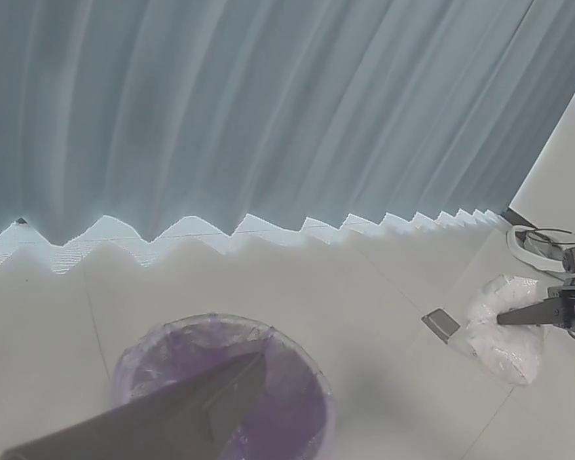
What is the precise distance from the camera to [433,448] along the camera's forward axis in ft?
1.903

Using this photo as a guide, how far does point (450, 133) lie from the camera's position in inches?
46.95

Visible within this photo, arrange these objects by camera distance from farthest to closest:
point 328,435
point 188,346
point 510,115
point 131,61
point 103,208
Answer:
point 510,115 > point 103,208 > point 131,61 > point 188,346 > point 328,435

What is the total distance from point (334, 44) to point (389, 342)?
2.544ft

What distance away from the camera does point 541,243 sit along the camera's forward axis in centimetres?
155.7

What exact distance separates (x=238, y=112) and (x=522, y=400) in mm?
1040

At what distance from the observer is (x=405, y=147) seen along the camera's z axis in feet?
3.724

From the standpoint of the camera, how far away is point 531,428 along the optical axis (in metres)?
0.633

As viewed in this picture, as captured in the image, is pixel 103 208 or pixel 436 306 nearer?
pixel 103 208

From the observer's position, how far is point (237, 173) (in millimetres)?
886

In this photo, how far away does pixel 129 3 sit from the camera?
0.525m

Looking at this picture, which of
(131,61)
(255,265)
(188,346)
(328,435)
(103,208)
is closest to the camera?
(328,435)

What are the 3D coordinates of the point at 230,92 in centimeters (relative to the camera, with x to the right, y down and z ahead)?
(-13.9, -29.7, 74.6)

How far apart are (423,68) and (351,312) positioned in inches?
30.16

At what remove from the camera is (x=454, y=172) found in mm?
1360

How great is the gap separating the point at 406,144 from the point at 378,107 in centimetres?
23.1

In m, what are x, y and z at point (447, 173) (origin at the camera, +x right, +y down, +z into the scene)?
(0.685, -0.244, 1.347)

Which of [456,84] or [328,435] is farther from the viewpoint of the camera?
[456,84]

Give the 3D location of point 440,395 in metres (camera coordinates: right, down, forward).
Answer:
(0.326, 0.398, 0.700)

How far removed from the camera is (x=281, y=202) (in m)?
1.028

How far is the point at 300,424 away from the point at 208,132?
23.62 inches

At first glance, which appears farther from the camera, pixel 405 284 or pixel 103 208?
pixel 405 284

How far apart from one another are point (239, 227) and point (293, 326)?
362mm
